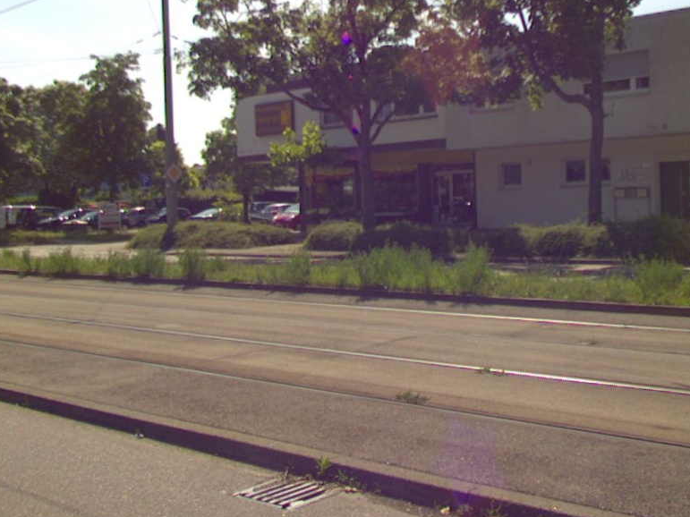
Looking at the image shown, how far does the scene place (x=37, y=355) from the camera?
9756 mm

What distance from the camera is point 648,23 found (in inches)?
1108

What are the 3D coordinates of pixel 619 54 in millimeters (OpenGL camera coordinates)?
(9018, 6515, -28908)

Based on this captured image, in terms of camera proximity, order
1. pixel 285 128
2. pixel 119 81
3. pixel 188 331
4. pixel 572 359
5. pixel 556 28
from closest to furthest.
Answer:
pixel 572 359 → pixel 188 331 → pixel 556 28 → pixel 285 128 → pixel 119 81

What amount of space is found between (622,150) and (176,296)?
801 inches

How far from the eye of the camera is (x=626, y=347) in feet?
28.9

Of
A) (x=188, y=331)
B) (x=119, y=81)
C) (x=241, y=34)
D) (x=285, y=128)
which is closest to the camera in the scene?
(x=188, y=331)

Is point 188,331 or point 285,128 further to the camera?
point 285,128

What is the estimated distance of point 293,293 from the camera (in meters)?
15.0

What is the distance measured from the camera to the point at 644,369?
25.0 ft

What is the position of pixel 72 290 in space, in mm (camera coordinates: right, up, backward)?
(-5422, -602, -17925)

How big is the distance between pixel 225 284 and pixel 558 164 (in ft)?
65.4

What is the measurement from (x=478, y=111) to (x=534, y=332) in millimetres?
23794

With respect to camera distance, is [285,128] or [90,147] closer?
[285,128]

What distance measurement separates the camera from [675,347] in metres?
8.76

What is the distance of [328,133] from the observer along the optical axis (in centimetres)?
3781

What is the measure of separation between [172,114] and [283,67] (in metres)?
8.47

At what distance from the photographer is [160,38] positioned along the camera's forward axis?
34097 mm

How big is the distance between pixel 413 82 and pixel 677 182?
10.7 metres

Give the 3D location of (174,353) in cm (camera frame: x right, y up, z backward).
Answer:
(-177, -96, -938)

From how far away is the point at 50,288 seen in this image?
61.2 ft

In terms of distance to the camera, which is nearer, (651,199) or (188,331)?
(188,331)

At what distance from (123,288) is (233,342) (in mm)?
8000
